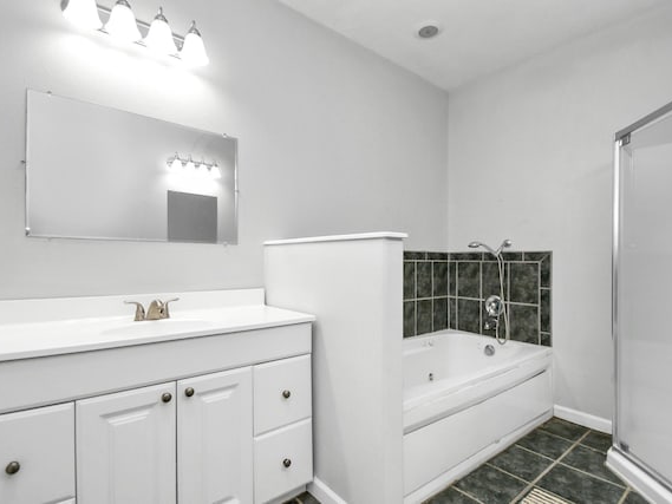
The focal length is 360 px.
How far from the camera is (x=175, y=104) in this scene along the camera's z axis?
68.4 inches

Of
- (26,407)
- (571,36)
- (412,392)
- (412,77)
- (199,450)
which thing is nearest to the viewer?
(26,407)

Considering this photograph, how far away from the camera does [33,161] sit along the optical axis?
4.66 feet

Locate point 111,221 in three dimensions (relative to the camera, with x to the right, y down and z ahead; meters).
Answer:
(-0.96, -0.13, 1.57)

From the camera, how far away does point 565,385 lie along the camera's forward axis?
7.74ft

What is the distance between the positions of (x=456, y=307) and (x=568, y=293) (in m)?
0.82

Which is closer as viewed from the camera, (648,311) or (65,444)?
(65,444)

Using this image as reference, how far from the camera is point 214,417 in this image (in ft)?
4.28

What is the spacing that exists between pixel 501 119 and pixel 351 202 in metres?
1.36

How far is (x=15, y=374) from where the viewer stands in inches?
39.0

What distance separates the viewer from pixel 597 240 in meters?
2.21

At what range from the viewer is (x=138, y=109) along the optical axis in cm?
164

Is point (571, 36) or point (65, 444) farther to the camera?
point (571, 36)

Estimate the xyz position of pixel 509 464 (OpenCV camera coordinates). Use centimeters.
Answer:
(88, 108, 181)

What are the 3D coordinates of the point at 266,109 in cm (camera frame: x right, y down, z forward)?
(-38, -79, 202)

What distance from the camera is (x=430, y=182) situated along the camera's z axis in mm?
2940

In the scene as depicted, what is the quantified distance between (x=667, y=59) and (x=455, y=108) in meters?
1.36

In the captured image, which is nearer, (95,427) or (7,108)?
(95,427)

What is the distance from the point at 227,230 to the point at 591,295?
223 centimetres

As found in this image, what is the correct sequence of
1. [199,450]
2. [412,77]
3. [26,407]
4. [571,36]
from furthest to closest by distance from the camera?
[412,77] → [571,36] → [199,450] → [26,407]

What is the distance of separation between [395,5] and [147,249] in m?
1.89

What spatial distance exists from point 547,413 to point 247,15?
299 centimetres

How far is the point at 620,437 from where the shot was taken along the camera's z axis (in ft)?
5.83
